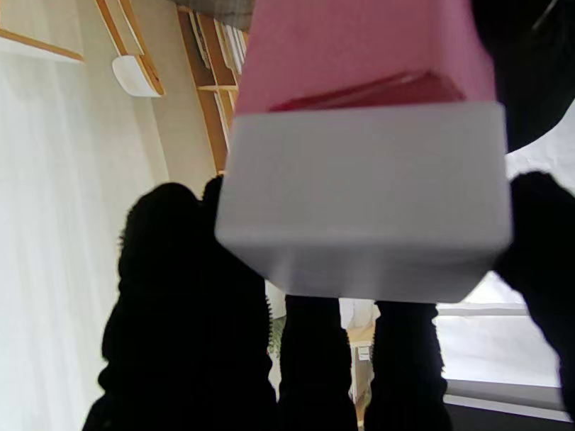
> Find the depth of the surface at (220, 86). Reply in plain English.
Looks like 52.0cm.
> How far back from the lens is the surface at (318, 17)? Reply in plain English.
The depth is 8.9cm.
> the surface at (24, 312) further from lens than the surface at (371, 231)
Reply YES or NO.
YES
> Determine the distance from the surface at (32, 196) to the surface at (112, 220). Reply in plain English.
About 6.4cm, straight-line.
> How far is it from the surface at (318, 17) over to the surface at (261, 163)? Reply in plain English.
About 3.7cm, straight-line.
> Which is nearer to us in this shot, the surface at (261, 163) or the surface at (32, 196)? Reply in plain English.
The surface at (261, 163) is in front.
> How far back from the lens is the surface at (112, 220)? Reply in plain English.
Estimated at 37.1cm.
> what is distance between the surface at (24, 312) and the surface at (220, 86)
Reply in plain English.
Close to 34.2cm.
